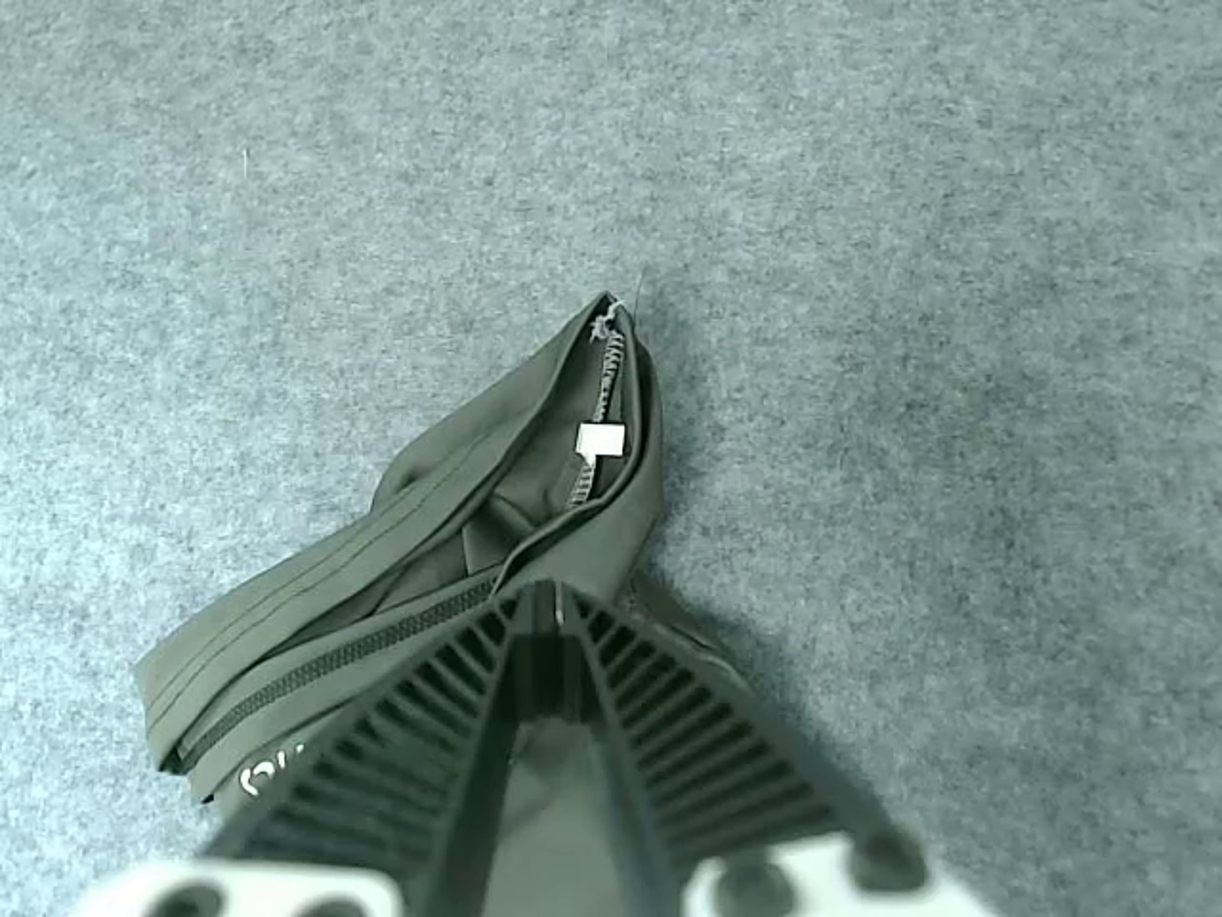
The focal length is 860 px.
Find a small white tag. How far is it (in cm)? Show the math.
Position in the image: (596, 438)
Edge pixels: (577, 443), (623, 446)
Size in pixels = √((623 − 577)² + (446 − 443)²) = 46 px
Actual size ≈ 1.5 cm
Depth = focal length × actual size / size in pixels = 860 × 1.5 / 46 = 28.0 cm
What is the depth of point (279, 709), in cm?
27.0
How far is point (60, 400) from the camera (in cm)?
37.5
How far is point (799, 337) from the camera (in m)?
0.33
